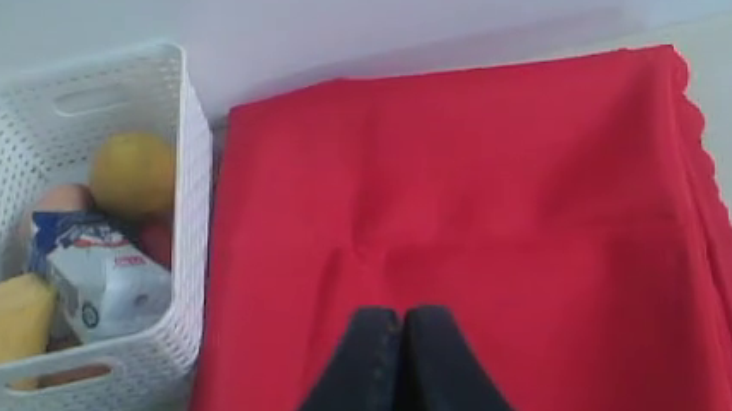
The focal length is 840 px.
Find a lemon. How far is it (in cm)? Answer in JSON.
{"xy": [131, 175], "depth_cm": 51.4}
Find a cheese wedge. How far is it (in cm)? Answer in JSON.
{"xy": [2, 319], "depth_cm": 44.6}
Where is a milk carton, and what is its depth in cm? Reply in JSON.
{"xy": [102, 274], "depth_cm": 44.3}
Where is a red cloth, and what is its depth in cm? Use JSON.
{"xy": [503, 221], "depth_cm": 49.9}
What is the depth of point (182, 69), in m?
0.51
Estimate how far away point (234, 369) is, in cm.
44.4
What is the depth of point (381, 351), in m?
0.10
